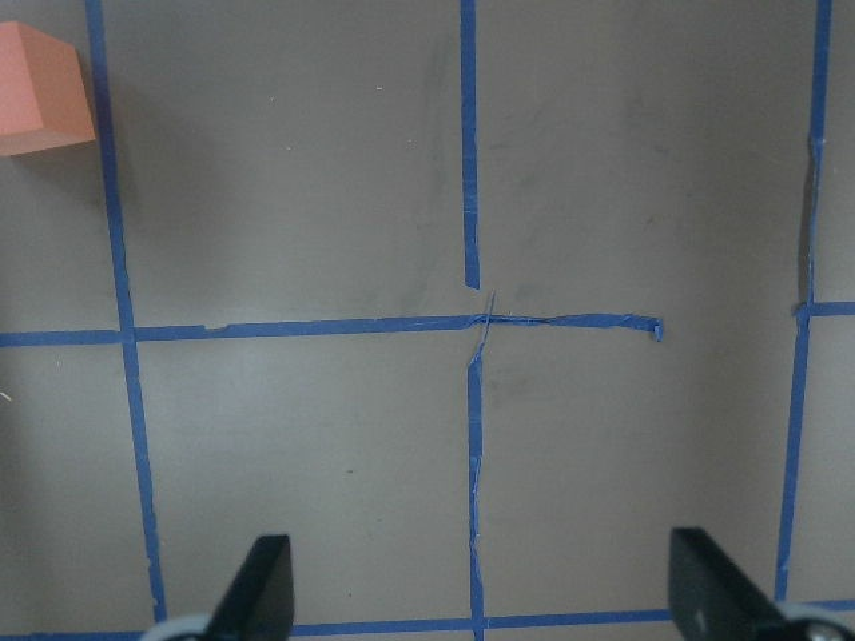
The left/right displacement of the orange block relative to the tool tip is 23.6 centimetres left.
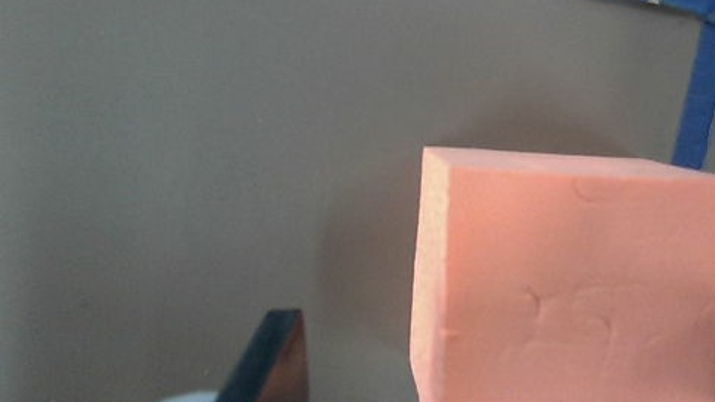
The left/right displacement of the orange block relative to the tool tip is 1.1 centimetres right.
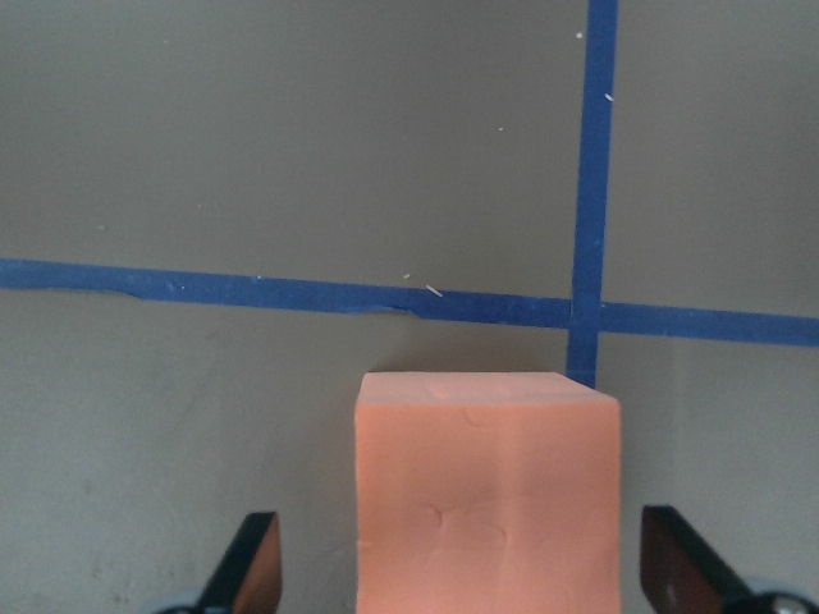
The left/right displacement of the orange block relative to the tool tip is 0.5 centimetres right.
